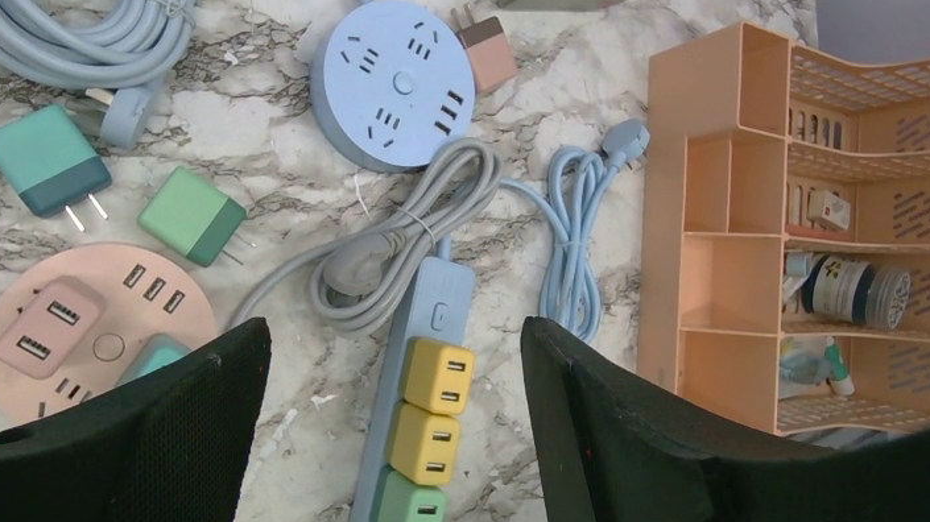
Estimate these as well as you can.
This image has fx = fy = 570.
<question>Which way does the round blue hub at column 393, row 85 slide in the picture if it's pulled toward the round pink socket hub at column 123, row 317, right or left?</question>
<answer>left</answer>
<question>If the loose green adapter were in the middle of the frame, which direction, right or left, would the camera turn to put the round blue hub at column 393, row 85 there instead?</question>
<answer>right</answer>
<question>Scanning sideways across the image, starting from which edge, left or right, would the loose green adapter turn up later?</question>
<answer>right</answer>
